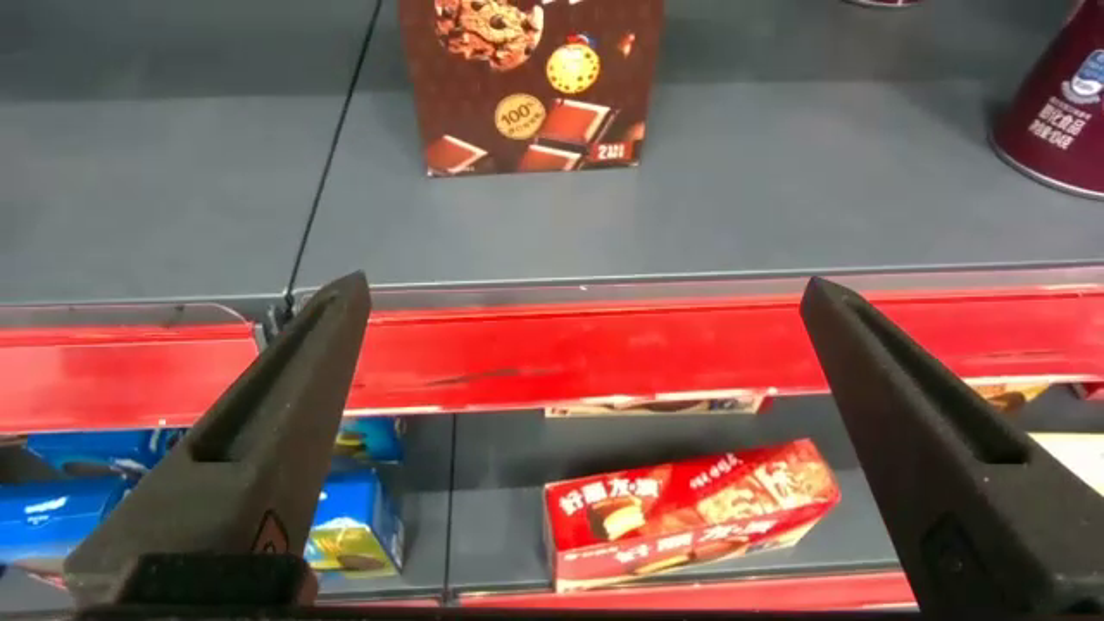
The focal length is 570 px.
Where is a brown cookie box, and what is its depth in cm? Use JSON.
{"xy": [530, 85], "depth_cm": 20.5}
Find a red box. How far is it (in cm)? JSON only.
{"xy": [692, 508], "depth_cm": 43.4}
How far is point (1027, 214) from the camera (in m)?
0.218
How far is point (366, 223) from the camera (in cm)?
21.7
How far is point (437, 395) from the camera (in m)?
0.200
